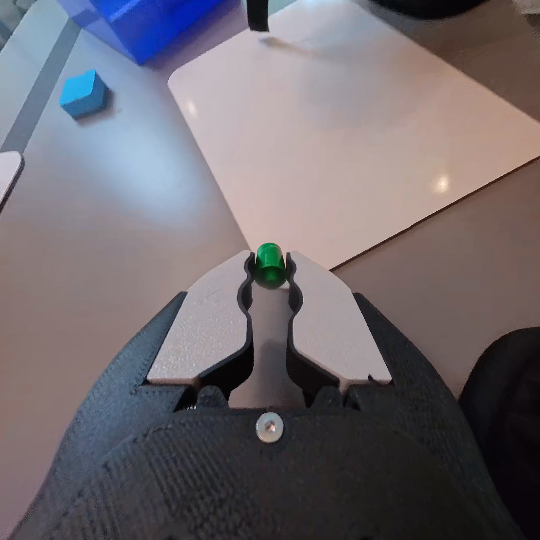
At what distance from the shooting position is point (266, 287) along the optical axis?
0.127 meters

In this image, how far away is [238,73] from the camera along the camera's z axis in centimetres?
26.5

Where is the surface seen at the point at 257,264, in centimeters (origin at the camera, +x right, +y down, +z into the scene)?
(-0.7, -0.3, 12.8)

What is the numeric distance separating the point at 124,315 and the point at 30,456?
11.1cm

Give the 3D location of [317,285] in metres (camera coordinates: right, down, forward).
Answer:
(0.020, 0.006, 0.099)

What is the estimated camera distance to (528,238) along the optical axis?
0.482 feet

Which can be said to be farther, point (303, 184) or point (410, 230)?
point (303, 184)

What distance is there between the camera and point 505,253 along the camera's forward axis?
0.147m

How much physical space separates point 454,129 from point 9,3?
5.155 m

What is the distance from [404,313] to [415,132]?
15.1 centimetres

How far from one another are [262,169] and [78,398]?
0.236m

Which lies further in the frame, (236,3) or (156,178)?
(236,3)

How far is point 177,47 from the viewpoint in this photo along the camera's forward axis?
311 mm

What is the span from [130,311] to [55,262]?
109 mm

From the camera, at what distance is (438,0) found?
0.220 meters

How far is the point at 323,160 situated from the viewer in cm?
20.0

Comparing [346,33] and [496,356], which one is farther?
[346,33]

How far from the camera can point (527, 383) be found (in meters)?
0.111

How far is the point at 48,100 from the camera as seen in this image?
33.7 centimetres

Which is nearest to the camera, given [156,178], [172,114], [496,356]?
[496,356]

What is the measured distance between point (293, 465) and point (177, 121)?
0.316 m

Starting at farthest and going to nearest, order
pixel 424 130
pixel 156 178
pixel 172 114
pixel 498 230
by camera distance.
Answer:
1. pixel 172 114
2. pixel 156 178
3. pixel 424 130
4. pixel 498 230

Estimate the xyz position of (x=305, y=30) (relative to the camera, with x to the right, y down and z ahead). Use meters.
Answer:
(0.041, -0.277, 0.265)
